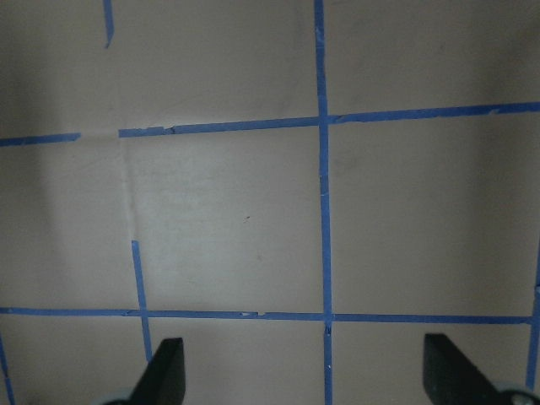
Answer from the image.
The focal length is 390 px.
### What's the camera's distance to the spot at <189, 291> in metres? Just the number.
0.511

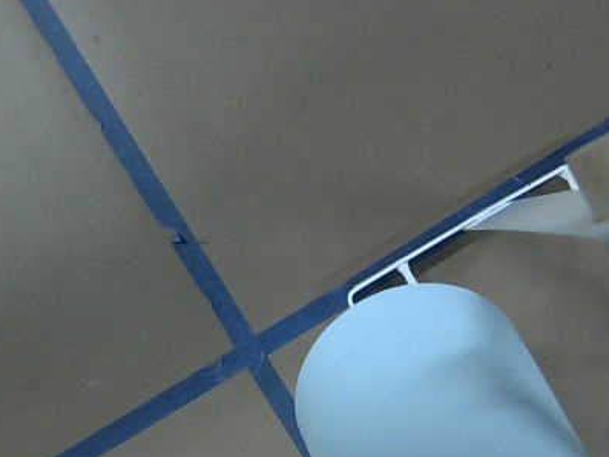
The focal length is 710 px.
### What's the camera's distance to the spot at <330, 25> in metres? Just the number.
0.303

